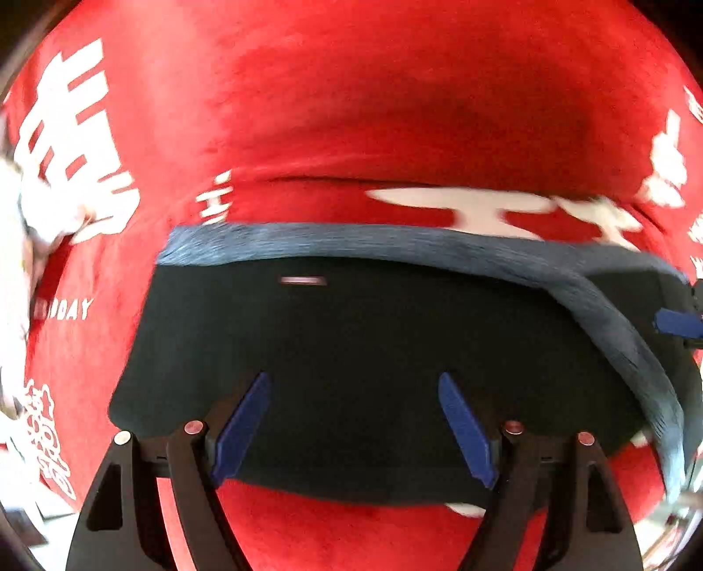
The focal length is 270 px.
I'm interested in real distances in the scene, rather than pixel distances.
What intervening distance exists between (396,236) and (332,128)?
11.8 cm

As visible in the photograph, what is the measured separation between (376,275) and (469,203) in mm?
120

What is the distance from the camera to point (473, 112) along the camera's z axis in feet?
0.546

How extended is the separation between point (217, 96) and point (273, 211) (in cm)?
12.9

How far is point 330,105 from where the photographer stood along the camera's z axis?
0.181 m

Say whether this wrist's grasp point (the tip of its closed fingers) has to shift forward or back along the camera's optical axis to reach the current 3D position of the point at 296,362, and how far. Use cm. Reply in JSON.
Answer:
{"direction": "forward", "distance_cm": 3.4}

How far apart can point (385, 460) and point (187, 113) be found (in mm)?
335

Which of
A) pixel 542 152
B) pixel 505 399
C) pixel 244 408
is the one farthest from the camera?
pixel 542 152

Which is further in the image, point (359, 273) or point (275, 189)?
point (275, 189)

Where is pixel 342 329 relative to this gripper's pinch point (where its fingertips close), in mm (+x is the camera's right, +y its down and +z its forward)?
(-7, -16, 41)

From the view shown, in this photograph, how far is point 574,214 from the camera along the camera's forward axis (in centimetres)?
20.7

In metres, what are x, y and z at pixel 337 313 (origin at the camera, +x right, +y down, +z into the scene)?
(-0.011, 0.009, 0.176)

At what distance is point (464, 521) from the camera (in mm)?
122

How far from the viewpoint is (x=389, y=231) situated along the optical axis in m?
0.176

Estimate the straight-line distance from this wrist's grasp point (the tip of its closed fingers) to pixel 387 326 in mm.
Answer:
49

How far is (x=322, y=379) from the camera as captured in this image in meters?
0.160

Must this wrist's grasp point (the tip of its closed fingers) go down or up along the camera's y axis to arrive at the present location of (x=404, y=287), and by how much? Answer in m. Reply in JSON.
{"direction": "up", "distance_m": 0.043}

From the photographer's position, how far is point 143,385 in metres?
0.159

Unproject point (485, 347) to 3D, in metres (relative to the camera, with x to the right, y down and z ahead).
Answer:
(0.086, 0.032, 0.162)

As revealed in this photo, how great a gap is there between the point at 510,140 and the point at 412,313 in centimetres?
17.8

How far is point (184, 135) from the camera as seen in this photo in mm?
204

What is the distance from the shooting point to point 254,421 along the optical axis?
0.298ft

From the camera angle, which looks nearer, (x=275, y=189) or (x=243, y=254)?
(x=243, y=254)

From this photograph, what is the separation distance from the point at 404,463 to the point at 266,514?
10.1 cm

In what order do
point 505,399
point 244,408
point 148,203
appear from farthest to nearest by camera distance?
point 148,203 → point 505,399 → point 244,408

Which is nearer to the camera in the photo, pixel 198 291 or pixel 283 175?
pixel 198 291

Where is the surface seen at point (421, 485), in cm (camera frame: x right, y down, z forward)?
(4.0, 11.0, 13.0)
